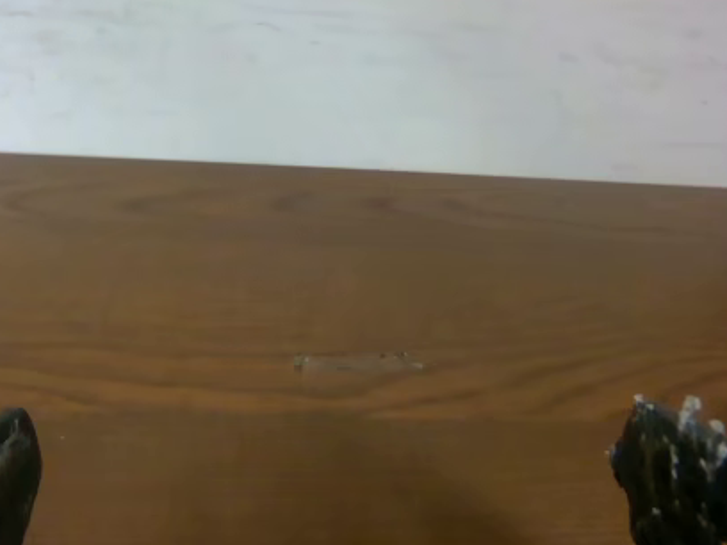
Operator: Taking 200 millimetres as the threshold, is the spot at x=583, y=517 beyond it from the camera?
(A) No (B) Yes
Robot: B
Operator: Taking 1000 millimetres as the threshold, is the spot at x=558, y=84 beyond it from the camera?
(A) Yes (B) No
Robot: B
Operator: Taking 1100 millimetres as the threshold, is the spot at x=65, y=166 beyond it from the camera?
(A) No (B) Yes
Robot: A
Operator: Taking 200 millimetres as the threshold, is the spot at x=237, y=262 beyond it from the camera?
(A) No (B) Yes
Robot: B
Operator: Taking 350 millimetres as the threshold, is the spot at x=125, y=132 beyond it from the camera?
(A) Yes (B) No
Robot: A
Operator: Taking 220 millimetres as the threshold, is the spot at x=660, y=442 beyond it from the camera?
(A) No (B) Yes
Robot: A
